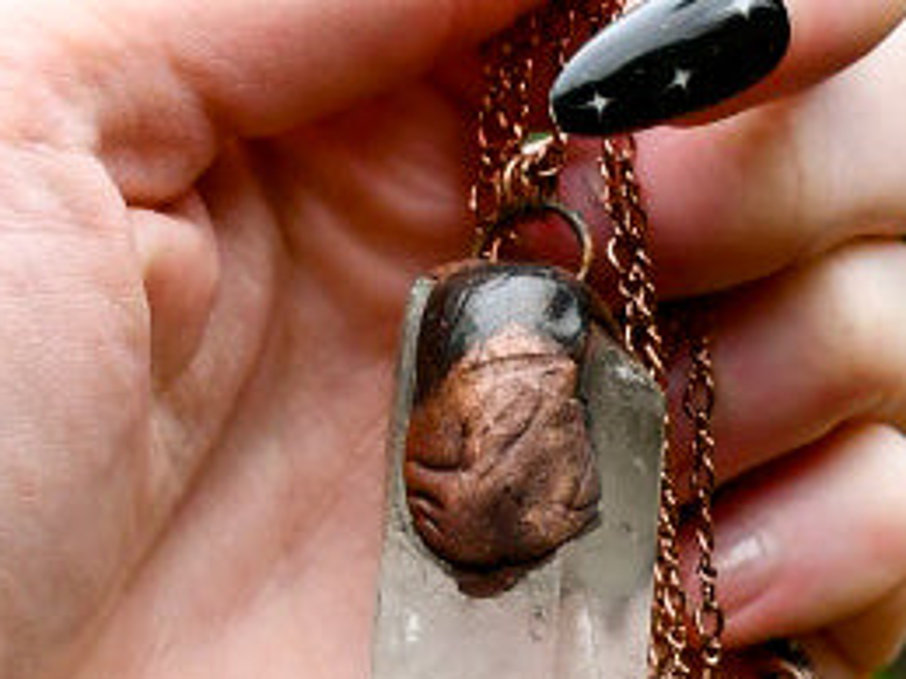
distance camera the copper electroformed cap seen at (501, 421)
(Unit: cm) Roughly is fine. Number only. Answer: 35
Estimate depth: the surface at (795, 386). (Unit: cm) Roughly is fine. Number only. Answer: 41
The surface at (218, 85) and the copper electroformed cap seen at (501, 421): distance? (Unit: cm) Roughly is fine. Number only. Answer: 6
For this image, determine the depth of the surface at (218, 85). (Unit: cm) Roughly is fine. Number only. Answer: 39
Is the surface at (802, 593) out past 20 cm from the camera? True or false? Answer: true
